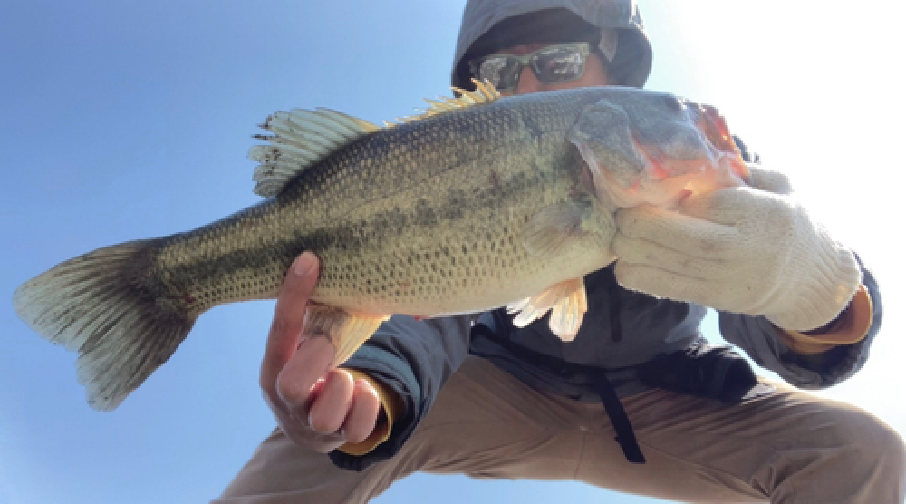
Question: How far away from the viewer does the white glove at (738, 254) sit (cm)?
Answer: 37.6cm

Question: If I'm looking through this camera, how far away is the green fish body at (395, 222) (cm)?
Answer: 37.4cm

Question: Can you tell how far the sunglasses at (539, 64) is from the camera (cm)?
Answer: 66.3cm

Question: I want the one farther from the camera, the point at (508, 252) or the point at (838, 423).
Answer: the point at (838, 423)

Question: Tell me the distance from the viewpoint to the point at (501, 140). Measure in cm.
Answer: 37.8cm

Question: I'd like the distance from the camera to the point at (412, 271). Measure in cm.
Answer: 37.2cm

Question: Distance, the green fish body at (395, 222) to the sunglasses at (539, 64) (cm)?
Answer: 36.9cm

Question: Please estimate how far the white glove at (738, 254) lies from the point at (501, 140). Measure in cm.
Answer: 16.5cm

